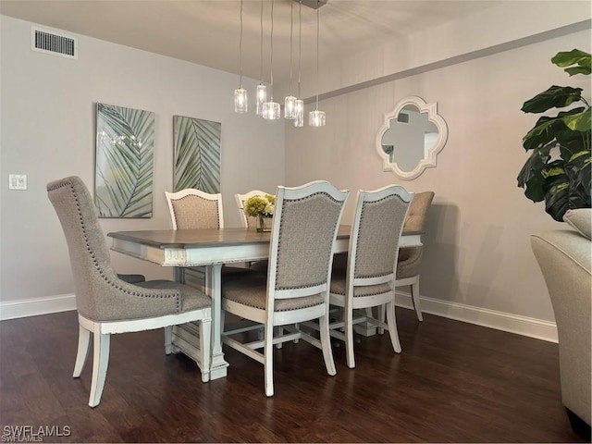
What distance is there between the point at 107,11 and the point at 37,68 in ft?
2.77

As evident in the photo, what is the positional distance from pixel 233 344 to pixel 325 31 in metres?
2.77

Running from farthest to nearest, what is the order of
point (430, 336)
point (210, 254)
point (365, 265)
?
point (430, 336), point (365, 265), point (210, 254)

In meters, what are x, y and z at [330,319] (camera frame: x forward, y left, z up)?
(3.34, -0.28, -0.78)

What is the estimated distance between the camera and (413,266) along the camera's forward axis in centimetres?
337

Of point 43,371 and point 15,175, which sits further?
point 15,175

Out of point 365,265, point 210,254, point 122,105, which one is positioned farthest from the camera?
point 122,105

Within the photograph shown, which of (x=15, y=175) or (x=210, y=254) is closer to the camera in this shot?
(x=210, y=254)

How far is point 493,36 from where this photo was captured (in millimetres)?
3176

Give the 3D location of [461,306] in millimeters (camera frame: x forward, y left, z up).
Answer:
(3578, -1422, -729)

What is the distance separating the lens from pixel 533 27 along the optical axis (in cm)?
296

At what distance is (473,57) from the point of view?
3.46m

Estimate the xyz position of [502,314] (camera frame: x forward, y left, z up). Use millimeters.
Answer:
(3299, -1642, -738)

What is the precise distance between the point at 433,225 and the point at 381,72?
1.53 metres

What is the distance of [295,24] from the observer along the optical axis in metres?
3.49

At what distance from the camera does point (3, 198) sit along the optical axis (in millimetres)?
3424

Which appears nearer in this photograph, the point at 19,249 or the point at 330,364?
the point at 330,364

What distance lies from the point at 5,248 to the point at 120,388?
2.14m

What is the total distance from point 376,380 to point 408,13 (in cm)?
275

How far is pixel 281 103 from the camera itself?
17.1ft

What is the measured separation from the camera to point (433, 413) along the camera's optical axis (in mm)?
1893

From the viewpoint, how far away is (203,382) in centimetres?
218

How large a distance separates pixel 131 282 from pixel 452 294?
2674mm
